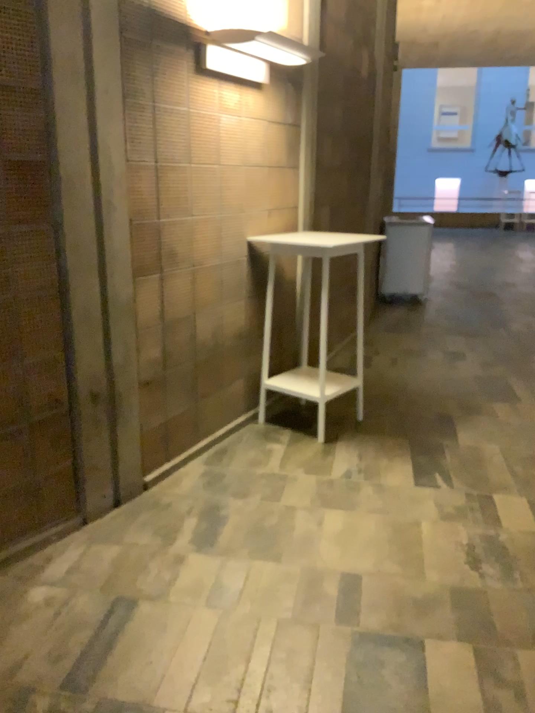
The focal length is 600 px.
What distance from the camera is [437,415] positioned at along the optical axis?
394 cm

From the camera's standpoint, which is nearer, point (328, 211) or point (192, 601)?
point (192, 601)

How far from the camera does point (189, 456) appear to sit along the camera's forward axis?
3.26 m

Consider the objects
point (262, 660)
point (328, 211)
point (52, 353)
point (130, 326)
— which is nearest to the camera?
point (262, 660)

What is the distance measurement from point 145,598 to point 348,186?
360cm

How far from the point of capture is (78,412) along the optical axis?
2.57 meters

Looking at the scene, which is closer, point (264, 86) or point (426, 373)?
point (264, 86)

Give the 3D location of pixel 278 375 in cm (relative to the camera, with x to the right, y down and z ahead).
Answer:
(8, 17, 381)

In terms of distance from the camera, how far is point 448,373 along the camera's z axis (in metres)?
4.72

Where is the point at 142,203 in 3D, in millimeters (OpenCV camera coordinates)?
(-557, -652, 2682)

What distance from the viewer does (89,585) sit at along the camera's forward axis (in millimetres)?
2287

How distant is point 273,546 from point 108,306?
4.10 ft

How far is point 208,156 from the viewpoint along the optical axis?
10.0 ft

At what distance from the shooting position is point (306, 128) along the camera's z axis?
13.4 feet

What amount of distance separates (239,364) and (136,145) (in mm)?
1508

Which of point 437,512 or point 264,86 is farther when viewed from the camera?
point 264,86

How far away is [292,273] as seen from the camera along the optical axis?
13.5 feet

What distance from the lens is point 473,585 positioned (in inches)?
90.6

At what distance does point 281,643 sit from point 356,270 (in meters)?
2.15

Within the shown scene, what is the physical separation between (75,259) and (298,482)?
1.55 m

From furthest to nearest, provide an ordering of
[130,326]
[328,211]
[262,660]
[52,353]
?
[328,211] > [130,326] > [52,353] > [262,660]

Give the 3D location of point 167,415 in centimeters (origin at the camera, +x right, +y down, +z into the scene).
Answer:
(-51, 34, 307)

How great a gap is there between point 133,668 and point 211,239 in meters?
2.06
